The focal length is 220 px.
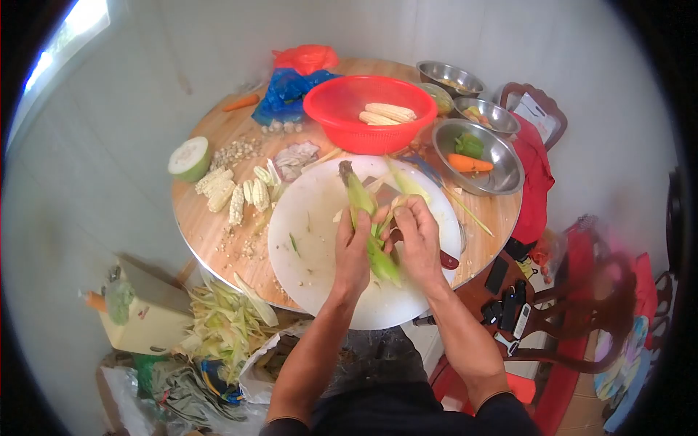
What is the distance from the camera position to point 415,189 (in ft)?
1.64

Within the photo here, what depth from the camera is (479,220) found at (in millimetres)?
502

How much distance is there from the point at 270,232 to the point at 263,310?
0.17 metres

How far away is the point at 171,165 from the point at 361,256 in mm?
659

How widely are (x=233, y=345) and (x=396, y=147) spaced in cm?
86.8

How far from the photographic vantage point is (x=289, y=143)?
0.66m

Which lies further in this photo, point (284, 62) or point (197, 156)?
point (284, 62)

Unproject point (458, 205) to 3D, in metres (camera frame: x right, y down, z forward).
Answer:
(0.306, -0.046, 0.531)

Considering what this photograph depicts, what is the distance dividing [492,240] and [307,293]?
1.512 ft

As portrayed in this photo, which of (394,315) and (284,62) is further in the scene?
(284,62)

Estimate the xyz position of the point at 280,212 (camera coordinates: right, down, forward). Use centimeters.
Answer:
(-14.1, -2.4, 50.1)

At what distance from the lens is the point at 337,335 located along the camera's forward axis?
1.035 ft

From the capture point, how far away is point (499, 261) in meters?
0.73

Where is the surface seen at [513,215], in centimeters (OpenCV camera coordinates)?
(49.4, -2.0, 50.5)

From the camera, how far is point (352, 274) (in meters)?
0.31

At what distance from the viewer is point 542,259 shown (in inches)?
40.72

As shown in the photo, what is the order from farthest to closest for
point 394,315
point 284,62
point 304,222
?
point 284,62 > point 304,222 > point 394,315

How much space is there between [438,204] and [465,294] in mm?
419

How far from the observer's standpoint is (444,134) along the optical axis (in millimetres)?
581

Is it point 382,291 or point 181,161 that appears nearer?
point 382,291

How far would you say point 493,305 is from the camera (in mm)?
654

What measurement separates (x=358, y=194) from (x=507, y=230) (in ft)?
1.49

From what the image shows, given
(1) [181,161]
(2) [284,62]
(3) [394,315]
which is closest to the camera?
(3) [394,315]
